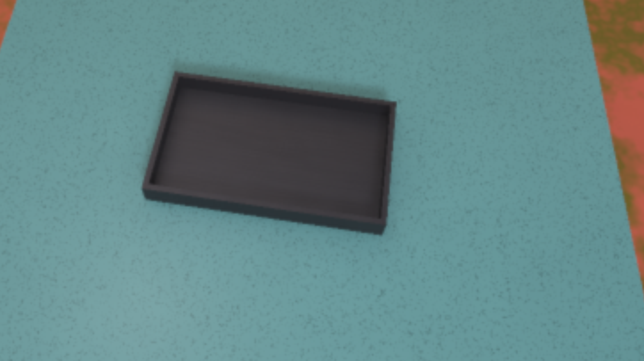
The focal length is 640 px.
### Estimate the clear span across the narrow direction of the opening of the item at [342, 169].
63 mm

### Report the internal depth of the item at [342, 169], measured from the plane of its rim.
10 mm

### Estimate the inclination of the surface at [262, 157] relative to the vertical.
90°

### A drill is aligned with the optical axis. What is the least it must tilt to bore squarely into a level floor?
28°

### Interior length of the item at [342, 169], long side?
110 mm

